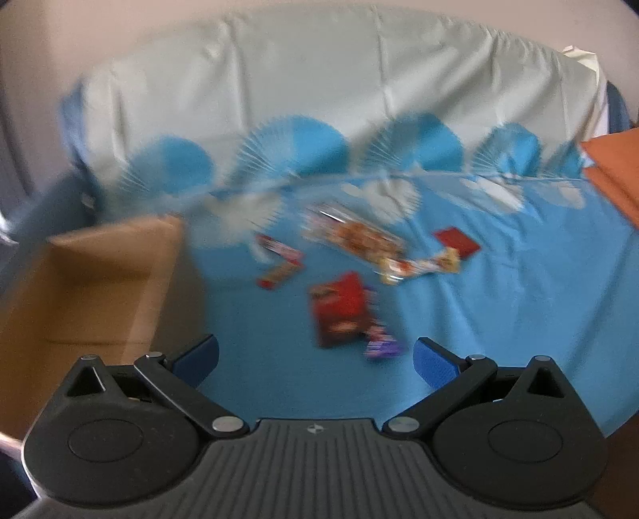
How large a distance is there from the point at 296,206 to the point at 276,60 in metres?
0.330

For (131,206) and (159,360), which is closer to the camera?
(159,360)

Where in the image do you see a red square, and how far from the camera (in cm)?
[457, 241], 49.6 cm

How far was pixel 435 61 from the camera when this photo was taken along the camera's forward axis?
0.541 metres

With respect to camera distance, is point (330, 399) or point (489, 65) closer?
point (330, 399)

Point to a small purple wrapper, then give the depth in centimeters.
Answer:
(381,347), 34.0 centimeters

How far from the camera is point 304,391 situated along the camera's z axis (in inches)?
12.60

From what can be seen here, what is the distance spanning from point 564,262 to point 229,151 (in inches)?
29.02

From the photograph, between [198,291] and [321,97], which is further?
[321,97]

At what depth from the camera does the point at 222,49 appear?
0.497m

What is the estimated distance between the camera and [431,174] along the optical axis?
25.67 inches

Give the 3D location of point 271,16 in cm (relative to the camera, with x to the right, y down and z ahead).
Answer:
(-9.8, -54.5, 47.7)

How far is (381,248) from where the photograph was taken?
0.472 metres

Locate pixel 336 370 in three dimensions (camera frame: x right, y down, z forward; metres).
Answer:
(0.023, 0.121, 0.337)

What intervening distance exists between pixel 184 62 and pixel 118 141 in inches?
9.44

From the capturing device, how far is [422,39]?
20.38 inches

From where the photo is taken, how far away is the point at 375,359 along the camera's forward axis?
343mm

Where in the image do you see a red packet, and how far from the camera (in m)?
(339, 310), 0.392 m

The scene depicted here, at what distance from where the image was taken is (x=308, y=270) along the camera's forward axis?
18.42 inches

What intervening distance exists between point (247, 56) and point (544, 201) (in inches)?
30.76

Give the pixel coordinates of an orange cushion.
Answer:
[616,175]
